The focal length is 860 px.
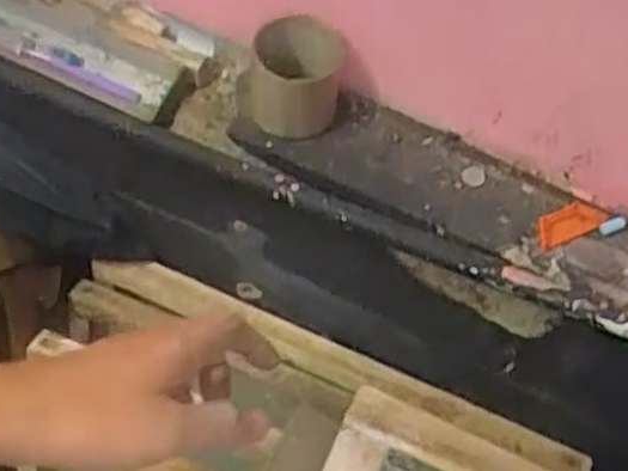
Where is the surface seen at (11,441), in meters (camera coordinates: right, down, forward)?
(-0.130, 0.089, 0.368)

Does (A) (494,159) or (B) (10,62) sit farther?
(B) (10,62)

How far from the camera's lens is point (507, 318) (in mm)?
891

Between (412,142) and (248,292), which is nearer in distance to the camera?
(412,142)

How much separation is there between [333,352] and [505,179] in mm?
328

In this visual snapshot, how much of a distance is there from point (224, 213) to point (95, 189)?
0.18 m

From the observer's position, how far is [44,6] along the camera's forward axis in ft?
3.37

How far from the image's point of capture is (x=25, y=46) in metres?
0.96

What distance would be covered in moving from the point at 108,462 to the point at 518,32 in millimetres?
554

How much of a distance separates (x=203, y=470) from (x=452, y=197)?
1.366 ft

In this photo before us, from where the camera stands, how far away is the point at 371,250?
38.58 inches

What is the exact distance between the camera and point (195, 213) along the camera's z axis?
1029 millimetres

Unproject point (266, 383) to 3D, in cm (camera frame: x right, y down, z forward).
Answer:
(-5.9, 18.2, 106.2)

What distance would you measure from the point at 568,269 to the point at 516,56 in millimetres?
202

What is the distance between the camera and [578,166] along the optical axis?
83.7 cm

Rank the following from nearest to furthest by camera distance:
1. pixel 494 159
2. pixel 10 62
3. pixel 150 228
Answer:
1. pixel 494 159
2. pixel 10 62
3. pixel 150 228

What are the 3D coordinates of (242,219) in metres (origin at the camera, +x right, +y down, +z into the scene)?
(-0.084, -0.019, 1.001)

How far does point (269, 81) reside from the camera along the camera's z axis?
2.733 feet

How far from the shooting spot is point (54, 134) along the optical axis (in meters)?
1.03

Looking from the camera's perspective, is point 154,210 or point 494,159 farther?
point 154,210

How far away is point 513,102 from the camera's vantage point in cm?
82.7

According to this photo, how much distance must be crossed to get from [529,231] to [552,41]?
0.18 metres

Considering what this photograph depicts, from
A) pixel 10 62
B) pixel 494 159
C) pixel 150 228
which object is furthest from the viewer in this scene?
pixel 150 228
